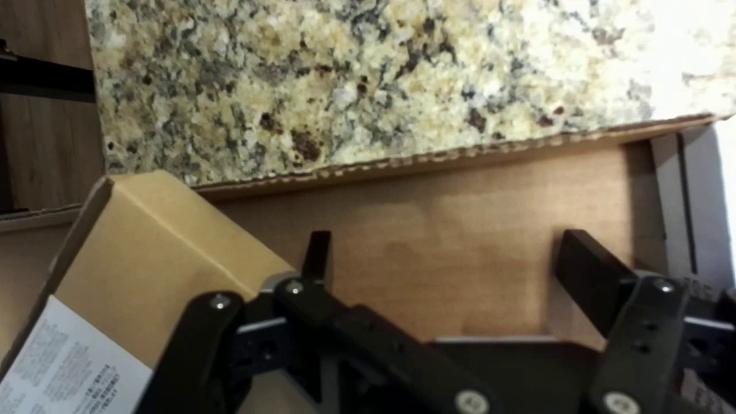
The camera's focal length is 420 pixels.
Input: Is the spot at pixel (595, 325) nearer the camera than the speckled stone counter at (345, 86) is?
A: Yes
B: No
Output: A
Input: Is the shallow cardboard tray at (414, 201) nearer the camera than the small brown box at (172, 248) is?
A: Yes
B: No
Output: B
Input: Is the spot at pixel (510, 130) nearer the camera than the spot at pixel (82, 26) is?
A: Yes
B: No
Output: A
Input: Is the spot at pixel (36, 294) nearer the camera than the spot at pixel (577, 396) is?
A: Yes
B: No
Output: B
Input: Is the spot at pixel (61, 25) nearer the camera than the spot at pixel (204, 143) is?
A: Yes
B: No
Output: B
